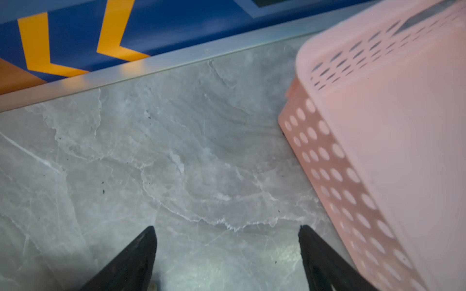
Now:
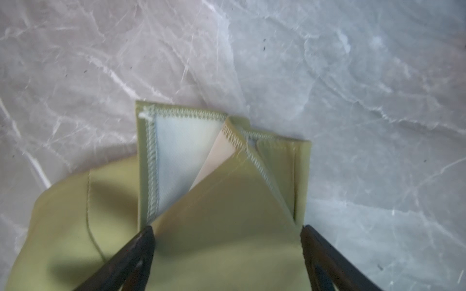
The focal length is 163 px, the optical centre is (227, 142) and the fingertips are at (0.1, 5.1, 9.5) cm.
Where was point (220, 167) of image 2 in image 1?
out of view
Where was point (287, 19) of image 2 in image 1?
[122, 154]
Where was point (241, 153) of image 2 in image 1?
out of view
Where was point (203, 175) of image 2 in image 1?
out of view
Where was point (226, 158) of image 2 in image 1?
out of view
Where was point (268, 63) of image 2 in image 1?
[110, 205]
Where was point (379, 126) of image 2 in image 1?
[226, 239]
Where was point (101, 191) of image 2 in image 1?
out of view
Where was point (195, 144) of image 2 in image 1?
out of view
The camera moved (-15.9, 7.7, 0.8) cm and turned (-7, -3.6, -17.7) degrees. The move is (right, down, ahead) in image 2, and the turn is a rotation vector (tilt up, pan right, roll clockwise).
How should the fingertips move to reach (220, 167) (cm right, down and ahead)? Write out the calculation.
Same point in image 1: out of view, so can't triangulate
Depth ≈ 11.6 cm
Right of the camera = (x − centre x) × depth / focal length = (220 − 227) × 11.6 / 163 = -0.5 cm
Down from the camera = (y − centre y) × depth / focal length = (167 − 142) × 11.6 / 163 = 1.8 cm
Offset = (right, down, depth) − fingertips = (-0.5, 1.8, 11.6) − (0.1, 5.1, 9.5) = (-0.6, -3.3, 2.1) cm
Would the fingertips close on that exact spot? no
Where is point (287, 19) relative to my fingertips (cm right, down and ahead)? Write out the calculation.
Same point in image 1: (122, 154)
Lens distortion: small
With the camera's turn undone = (122, 154) rotated by (7, 3.6, 17.7) degrees = (139, 104)
Shift in x = 139 − 287 = -148 px
Pixels from centre = 139 − 227 = -88 px
Depth = (focal length × move right − pixels from centre × move ahead) / shift = (163 × (-15.9) − (-88) × 0.8) / (-148) = (-2591.7 − (-70.4)) / (-148) = -2521.3 / (-148) = 17.0 cm
Right of the camera ≈ 6.3 cm
Down from the camera ≈ -11.9 cm
Offset = (right, down, depth) − fingertips = (6.3, -11.9, 17.0) − (0.1, 5.1, 9.5) = (6.2, -17.0, 7.5) cm
Would the fingertips close on that exact spot? no
